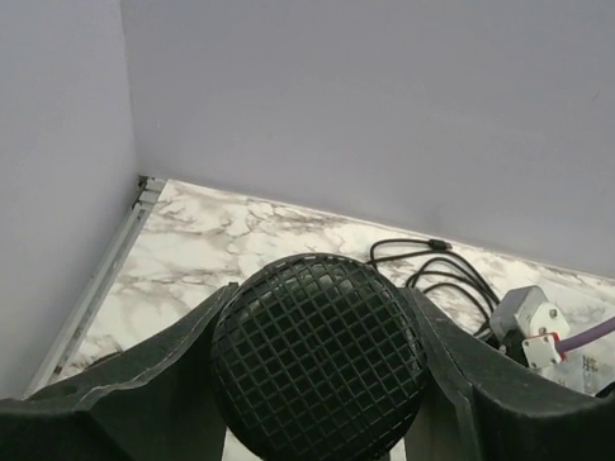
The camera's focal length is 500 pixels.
how far past the spot at (445, 70) is the spot at (250, 172), depth-wise
(in cm) Return JSON. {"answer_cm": 17.7}
How much distance separates the camera from the spot at (594, 345), in cm? Return JSON. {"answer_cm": 76.3}
I'd like the distance from the camera to the spot at (441, 252). (in cm) Return JSON. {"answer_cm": 85.4}
